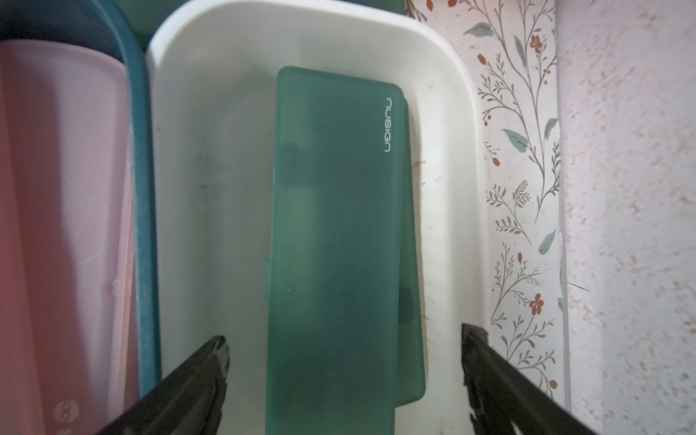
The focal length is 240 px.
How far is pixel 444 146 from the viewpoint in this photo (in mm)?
175

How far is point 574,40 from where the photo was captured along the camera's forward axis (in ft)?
0.874

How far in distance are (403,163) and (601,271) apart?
0.903ft

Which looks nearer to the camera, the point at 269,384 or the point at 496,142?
the point at 269,384

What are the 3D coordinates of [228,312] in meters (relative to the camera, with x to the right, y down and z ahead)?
(-0.073, 0.058, 0.151)

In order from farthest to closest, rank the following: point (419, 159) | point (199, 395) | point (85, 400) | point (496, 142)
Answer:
1. point (496, 142)
2. point (419, 159)
3. point (85, 400)
4. point (199, 395)

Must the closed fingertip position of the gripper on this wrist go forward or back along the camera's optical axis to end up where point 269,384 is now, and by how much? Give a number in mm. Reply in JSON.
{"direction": "forward", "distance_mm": 32}

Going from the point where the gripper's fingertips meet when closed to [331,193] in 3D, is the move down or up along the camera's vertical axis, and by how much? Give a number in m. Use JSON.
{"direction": "up", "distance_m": 0.060}

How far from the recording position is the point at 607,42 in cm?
24.3

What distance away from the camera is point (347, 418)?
13.5cm

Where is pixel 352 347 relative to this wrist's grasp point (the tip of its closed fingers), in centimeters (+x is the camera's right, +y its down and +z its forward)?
(0.4, 1.9, 4.0)

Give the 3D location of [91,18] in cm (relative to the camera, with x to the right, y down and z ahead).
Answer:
(-10.9, -7.7, 10.4)

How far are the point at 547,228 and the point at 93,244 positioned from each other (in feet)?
1.159

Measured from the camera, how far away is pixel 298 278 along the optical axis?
0.426 ft

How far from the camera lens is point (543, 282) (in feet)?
0.793

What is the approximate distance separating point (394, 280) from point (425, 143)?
0.349 ft

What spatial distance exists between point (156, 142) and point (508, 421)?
15.5 cm

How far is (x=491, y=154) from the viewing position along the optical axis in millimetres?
225

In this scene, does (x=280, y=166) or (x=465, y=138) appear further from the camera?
(x=465, y=138)

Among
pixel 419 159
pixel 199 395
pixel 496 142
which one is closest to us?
pixel 199 395

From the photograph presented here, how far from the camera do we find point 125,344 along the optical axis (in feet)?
0.412

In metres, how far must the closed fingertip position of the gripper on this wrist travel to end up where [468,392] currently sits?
0.048

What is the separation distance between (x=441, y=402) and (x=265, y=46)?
23.0 cm

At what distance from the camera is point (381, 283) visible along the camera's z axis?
138 millimetres

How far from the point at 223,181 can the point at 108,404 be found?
12.1 cm

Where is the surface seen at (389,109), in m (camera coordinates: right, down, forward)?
(0.025, -0.055, 0.138)

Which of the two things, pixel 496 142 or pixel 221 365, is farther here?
pixel 496 142
